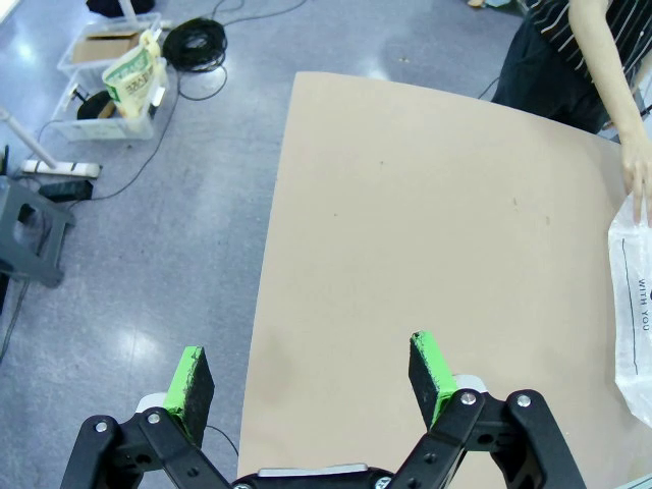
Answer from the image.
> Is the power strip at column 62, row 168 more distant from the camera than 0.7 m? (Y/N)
Y
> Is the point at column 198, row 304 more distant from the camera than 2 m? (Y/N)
N
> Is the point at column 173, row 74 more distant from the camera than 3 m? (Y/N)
N
